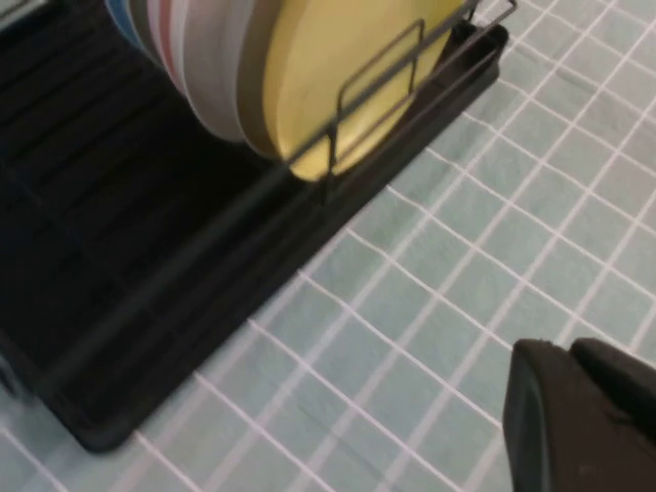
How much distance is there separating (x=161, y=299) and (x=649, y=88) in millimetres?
407

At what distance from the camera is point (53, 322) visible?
1.341 ft

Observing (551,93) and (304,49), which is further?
(551,93)

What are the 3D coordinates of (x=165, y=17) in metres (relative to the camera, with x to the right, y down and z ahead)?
(-0.087, -0.133, 0.352)

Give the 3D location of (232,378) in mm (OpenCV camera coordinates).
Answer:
(-57, 79, 396)

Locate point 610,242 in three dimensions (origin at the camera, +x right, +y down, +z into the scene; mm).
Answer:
(200, -8, 434)

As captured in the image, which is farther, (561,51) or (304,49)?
(561,51)

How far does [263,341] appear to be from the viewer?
1.333ft

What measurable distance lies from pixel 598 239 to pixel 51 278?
0.375 m

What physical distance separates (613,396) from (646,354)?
0.349m

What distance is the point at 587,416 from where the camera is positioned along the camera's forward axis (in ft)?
0.267

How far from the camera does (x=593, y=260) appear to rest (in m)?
0.428

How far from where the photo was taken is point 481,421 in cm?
38.2

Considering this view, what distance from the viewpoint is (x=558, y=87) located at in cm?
49.7

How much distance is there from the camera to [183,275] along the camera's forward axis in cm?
42.4

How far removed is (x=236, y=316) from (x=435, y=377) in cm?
13.4

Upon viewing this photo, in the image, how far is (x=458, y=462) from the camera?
0.371 meters

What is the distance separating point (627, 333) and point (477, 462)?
0.132m

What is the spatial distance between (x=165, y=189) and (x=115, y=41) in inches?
6.08

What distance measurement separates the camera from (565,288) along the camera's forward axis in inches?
16.52
